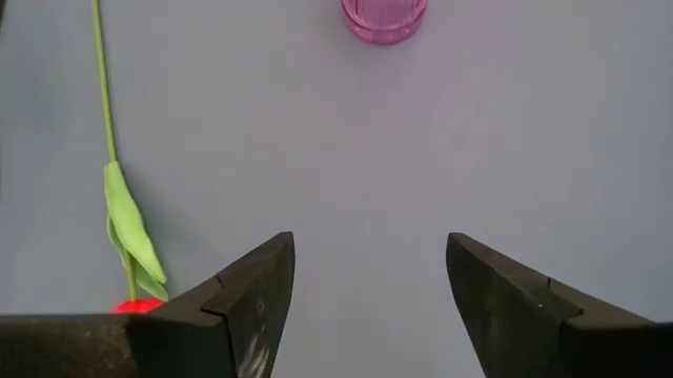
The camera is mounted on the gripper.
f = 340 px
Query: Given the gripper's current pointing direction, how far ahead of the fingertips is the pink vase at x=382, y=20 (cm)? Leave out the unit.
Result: 16.2
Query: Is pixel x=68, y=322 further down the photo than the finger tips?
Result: yes
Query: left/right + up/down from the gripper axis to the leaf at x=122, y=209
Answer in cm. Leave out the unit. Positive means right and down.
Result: -16.0, 3.8
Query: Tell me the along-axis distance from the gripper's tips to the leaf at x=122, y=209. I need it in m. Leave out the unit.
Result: 0.115
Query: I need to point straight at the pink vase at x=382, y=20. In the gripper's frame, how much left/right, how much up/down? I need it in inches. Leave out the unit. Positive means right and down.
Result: 0.7, -3.3
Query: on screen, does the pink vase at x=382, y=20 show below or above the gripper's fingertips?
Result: above
